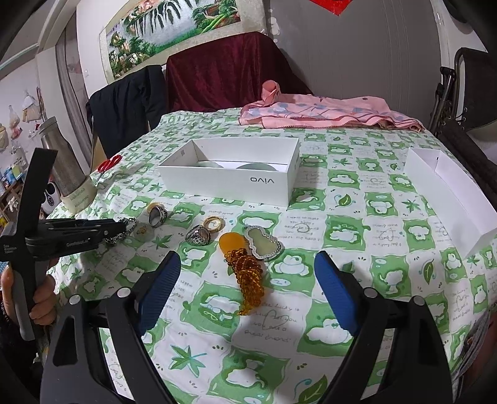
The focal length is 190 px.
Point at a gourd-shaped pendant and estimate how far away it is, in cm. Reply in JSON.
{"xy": [263, 245], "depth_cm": 17.3}
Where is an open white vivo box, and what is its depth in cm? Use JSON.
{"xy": [230, 183], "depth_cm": 22.2}
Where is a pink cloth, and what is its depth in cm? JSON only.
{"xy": [326, 113], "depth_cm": 41.1}
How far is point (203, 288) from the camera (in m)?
0.149
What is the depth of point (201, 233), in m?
0.188
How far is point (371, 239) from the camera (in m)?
0.155
